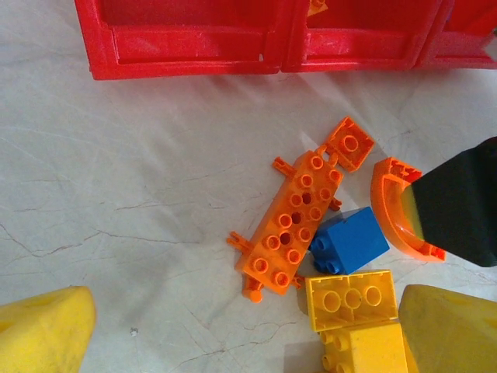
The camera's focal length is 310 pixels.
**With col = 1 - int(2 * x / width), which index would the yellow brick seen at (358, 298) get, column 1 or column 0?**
column 0

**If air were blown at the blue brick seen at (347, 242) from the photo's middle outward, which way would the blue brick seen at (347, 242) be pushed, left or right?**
right

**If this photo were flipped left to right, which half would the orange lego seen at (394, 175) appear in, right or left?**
left

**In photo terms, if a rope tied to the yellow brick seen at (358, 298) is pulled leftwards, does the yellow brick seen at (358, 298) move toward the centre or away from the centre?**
toward the centre

